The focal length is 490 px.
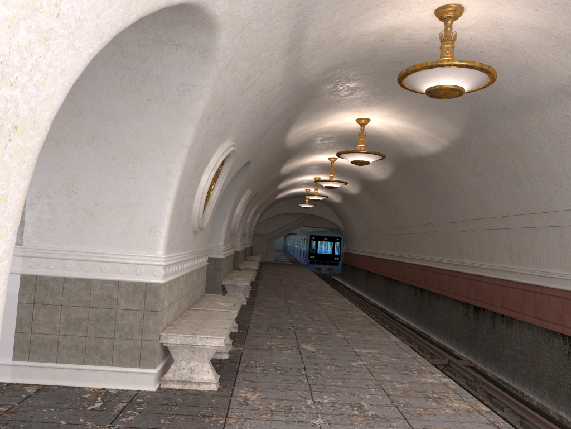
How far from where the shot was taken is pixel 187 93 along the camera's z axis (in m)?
4.07

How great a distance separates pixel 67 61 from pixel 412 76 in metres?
3.98

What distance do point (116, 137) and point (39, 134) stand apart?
2.60m

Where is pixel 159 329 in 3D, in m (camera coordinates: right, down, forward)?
(-1.17, 1.07, 4.58)

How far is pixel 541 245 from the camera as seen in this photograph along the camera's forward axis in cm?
832

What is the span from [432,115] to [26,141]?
8086mm

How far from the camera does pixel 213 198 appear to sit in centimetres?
673

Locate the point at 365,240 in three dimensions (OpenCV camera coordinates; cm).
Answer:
(379, 123, 2344)

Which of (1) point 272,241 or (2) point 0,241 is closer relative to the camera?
(2) point 0,241

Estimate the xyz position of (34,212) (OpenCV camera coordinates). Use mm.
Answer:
(-2314, -18, 4555)

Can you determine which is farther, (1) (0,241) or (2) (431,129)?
(2) (431,129)

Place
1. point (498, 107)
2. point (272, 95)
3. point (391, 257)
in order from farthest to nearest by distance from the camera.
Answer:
point (391, 257)
point (498, 107)
point (272, 95)

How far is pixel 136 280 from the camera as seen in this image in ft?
14.9

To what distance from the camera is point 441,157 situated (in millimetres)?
10537

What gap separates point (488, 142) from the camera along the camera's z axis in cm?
848

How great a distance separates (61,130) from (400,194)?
12.1 metres

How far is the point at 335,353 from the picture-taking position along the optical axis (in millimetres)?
6543

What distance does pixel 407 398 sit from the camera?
479cm

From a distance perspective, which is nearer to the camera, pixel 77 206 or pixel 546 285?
pixel 77 206

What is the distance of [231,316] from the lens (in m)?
5.84

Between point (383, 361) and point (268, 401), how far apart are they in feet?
7.57

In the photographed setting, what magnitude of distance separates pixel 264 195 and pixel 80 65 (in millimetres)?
16610

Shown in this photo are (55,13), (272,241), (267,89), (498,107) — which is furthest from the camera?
(272,241)
